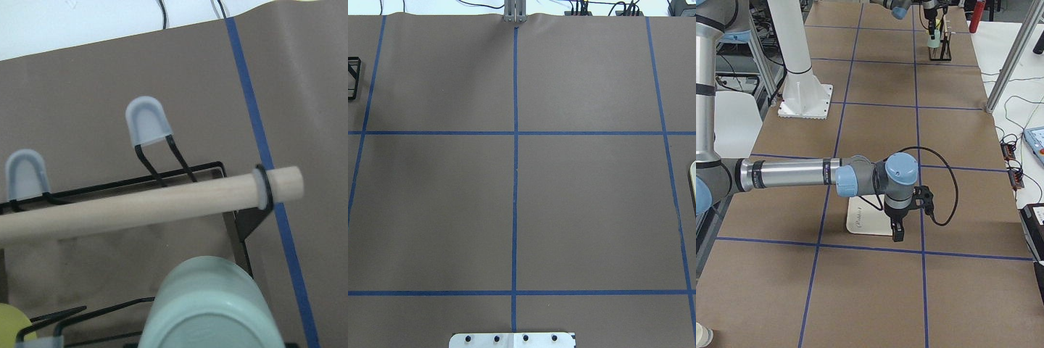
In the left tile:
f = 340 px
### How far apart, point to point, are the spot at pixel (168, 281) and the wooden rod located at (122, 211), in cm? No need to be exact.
4 centimeters

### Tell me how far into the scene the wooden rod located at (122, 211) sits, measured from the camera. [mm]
140 millimeters

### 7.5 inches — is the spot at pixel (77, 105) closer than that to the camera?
no

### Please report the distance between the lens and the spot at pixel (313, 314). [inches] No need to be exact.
11 inches

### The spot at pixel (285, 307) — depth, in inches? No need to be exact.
11 inches

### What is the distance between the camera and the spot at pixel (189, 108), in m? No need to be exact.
0.35 meters

